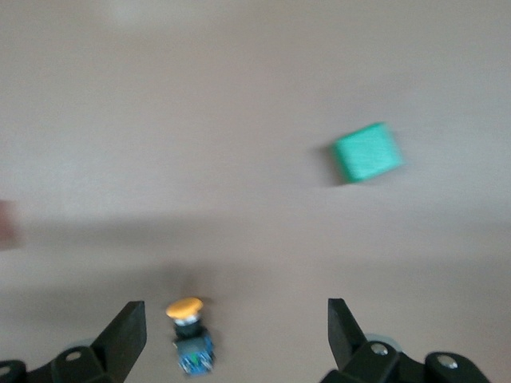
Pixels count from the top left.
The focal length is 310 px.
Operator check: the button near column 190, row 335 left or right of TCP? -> Left.
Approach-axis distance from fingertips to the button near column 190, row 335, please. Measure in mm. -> 175 millimetres.
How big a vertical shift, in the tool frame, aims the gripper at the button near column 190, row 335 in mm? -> Down: 124 millimetres.
